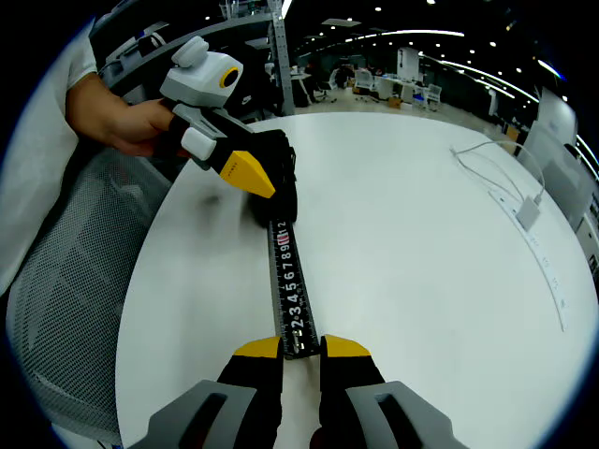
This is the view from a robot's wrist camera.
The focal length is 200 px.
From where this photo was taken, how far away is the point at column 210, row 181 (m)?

Approximately 0.288 m.

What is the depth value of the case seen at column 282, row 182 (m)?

Approximately 0.183 m.

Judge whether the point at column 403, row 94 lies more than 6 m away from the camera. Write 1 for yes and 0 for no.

0

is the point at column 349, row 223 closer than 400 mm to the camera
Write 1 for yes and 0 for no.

1

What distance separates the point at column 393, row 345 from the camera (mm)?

The camera is 121 mm from the point at column 393, row 345.

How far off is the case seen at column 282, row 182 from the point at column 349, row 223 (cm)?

About 7.9 cm, straight-line.

